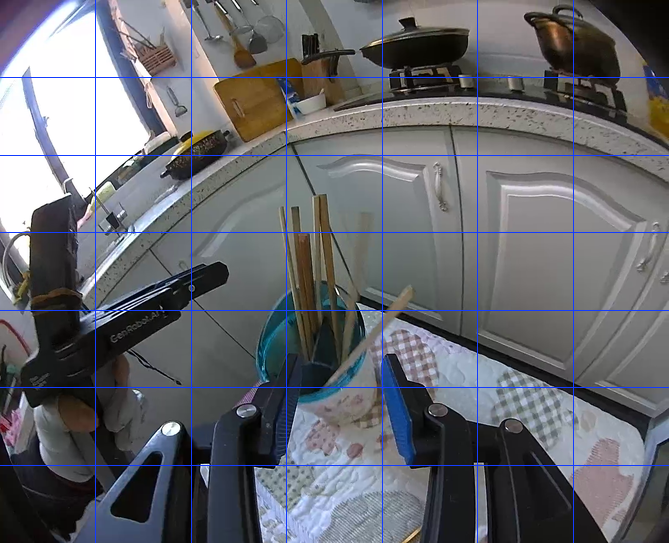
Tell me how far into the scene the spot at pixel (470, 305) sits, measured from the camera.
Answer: Its depth is about 65.9 cm.
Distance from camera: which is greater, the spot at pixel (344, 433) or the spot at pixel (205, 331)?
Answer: The spot at pixel (205, 331) is the farther one.
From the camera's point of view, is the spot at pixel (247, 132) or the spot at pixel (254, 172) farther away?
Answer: That's the spot at pixel (247, 132).
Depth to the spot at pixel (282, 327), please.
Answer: That's 29.4 cm.
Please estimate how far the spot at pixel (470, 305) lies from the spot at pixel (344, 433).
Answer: About 53.7 cm apart.
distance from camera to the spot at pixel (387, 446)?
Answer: That's 26.4 cm.
